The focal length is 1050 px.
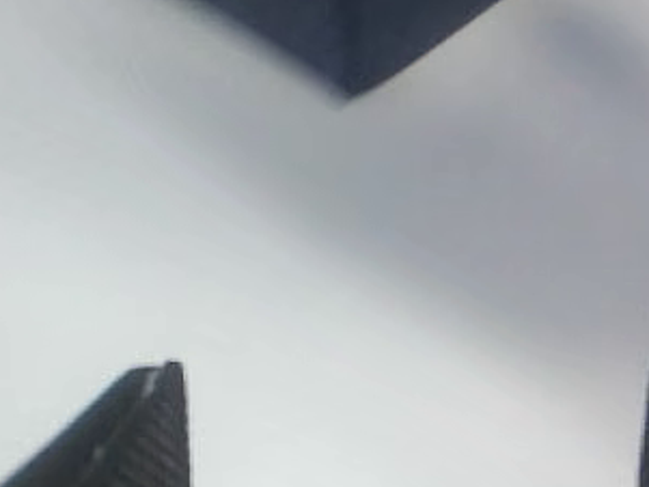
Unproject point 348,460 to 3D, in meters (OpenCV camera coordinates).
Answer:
(0.007, 0.062, 0.312)

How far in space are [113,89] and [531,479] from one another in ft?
0.552

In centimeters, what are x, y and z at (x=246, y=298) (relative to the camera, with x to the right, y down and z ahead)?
(-2.3, 1.6, 31.6)

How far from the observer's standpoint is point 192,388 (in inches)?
12.51

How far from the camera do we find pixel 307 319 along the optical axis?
31.4 cm

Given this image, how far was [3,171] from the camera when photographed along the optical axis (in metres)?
0.326

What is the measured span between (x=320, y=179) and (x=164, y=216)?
0.156 feet

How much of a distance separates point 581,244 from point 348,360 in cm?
7.6

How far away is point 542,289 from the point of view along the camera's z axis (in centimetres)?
30.5

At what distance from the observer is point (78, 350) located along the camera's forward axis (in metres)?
0.322

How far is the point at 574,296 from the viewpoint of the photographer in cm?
30.4

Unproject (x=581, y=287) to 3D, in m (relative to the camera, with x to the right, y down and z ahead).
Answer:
(0.074, 0.013, 0.304)

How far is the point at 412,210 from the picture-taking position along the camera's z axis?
1.019 ft

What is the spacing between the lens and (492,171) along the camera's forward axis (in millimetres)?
308

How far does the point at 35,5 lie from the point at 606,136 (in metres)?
0.177

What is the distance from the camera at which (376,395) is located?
31.1 centimetres

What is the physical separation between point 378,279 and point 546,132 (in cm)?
6.6

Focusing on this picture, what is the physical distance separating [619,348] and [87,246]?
0.523 ft
